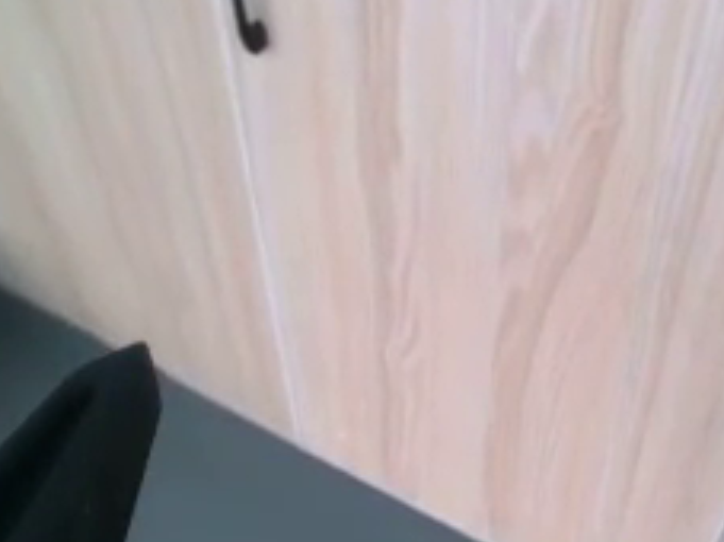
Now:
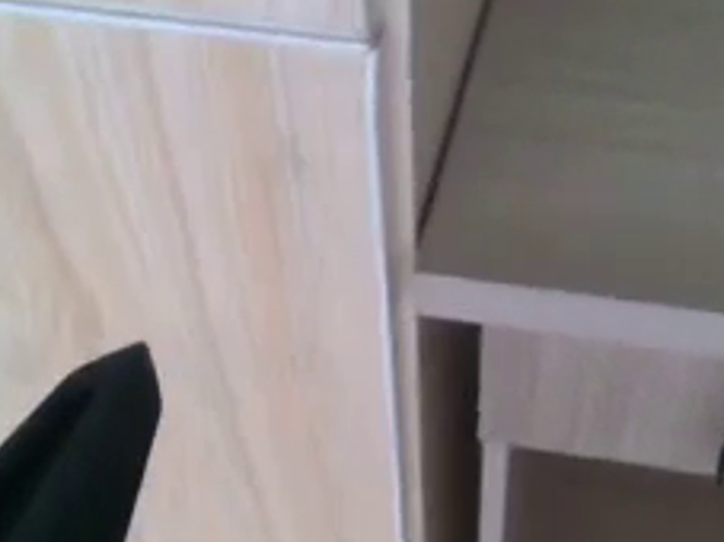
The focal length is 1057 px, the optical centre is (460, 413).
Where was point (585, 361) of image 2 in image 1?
out of view
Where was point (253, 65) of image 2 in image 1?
out of view
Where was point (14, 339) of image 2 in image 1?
[530, 141]
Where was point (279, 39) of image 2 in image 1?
out of view
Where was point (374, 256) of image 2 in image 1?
out of view
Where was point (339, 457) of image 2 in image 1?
out of view
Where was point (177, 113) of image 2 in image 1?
out of view
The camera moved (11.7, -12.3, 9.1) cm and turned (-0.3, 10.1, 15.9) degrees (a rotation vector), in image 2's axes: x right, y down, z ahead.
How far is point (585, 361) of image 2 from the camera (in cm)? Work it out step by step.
Match in image 1: out of view, so can't triangulate
Depth: about 51.3 cm
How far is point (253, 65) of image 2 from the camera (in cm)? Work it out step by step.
Match in image 1: out of view, so can't triangulate
Depth: about 39.6 cm
